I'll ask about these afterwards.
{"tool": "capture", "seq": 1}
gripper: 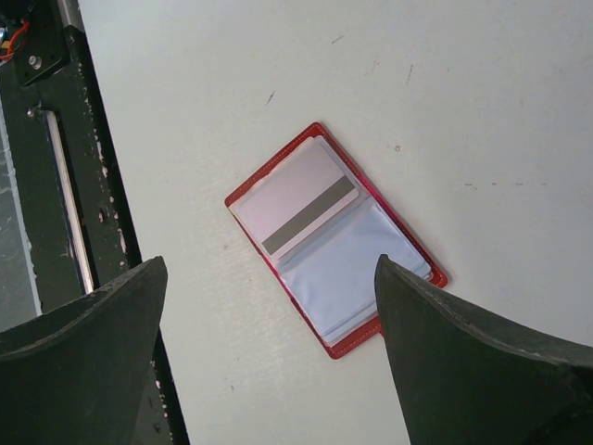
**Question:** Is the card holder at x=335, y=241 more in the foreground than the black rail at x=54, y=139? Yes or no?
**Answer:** yes

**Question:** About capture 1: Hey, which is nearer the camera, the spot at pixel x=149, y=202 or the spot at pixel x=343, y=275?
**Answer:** Of the spot at pixel x=343, y=275 and the spot at pixel x=149, y=202, the one nearer the lens is the spot at pixel x=343, y=275.

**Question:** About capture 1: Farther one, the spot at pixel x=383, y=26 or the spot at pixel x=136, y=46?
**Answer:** Between the spot at pixel x=383, y=26 and the spot at pixel x=136, y=46, the object deeper in the scene is the spot at pixel x=136, y=46.

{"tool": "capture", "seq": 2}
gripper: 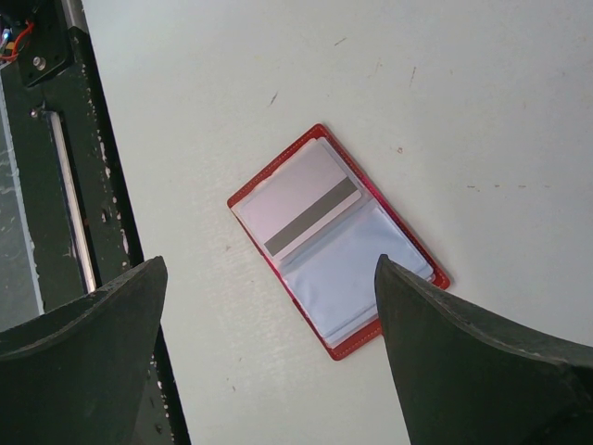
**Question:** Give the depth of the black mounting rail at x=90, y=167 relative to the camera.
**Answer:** As far as I can tell, the black mounting rail at x=90, y=167 is 397 millimeters from the camera.

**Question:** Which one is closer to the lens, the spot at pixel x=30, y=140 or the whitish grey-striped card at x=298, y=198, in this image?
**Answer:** Of the spot at pixel x=30, y=140 and the whitish grey-striped card at x=298, y=198, the shallower in depth is the whitish grey-striped card at x=298, y=198.

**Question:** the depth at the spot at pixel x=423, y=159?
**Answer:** The spot at pixel x=423, y=159 has a depth from the camera of 302 millimeters.

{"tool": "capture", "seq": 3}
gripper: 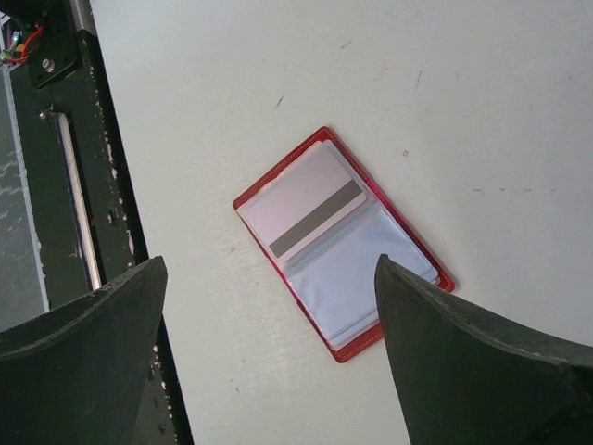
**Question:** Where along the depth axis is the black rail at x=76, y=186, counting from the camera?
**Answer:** From the lens, the black rail at x=76, y=186 is about 407 millimeters away.

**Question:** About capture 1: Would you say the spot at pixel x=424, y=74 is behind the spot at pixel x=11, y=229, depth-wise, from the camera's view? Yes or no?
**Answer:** no

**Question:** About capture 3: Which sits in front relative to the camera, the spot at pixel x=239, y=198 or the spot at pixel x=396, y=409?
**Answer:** Between the spot at pixel x=239, y=198 and the spot at pixel x=396, y=409, the one more in the foreground is the spot at pixel x=396, y=409.

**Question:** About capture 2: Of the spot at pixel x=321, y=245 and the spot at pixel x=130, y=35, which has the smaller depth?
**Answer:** Comparing the spot at pixel x=321, y=245 and the spot at pixel x=130, y=35, the smaller distance from the camera belongs to the spot at pixel x=321, y=245.

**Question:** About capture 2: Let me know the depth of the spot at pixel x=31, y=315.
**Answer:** The spot at pixel x=31, y=315 is at a depth of 402 millimeters.

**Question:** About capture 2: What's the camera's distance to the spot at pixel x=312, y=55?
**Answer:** The distance from the camera to the spot at pixel x=312, y=55 is 336 millimeters.

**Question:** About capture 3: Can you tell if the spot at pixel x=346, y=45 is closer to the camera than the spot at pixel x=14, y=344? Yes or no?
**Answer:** no

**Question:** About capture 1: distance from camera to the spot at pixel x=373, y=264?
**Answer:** The depth of the spot at pixel x=373, y=264 is 294 millimeters.

